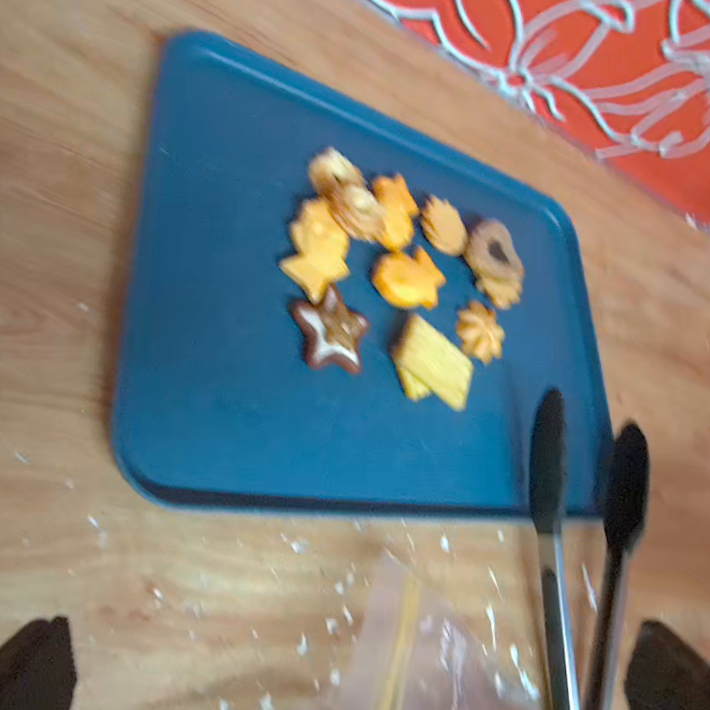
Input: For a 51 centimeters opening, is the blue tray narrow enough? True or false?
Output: True
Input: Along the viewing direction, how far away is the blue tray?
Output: Around 28.3 centimeters
